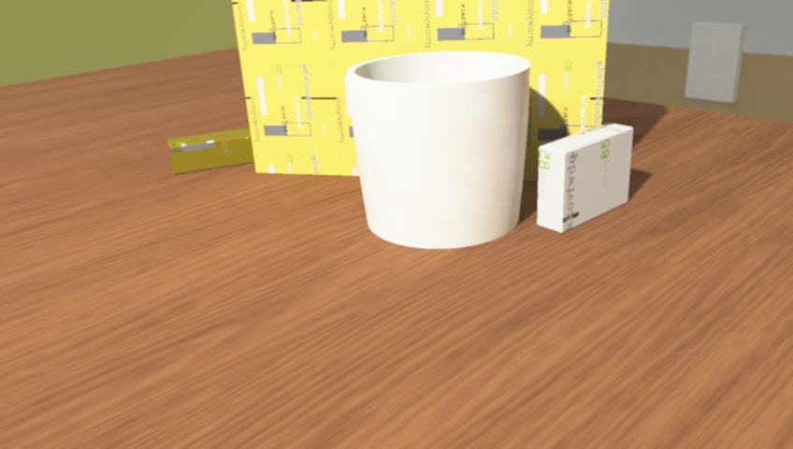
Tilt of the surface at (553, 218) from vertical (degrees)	0
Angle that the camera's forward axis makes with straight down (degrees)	67
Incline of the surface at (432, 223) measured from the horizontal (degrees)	85
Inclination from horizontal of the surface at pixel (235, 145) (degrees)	90
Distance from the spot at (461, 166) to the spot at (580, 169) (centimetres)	5.9
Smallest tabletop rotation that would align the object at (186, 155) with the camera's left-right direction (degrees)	20
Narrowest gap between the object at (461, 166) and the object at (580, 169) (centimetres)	0.7
